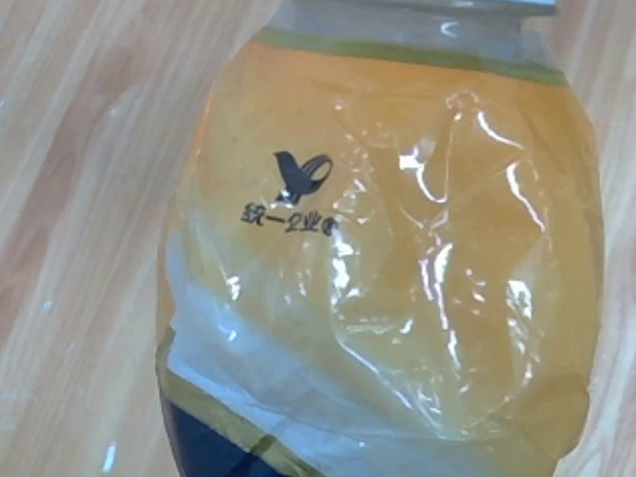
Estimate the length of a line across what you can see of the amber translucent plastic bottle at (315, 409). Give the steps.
Physical span ≈ 4.1 cm
Endpoints: (160, 393), (575, 438)
Apparent span = sqrt((575 - 160)^2 + (438 - 393)^2) = 417 px
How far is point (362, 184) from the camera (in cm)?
7.9
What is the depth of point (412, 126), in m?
0.080
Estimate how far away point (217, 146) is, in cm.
8.5
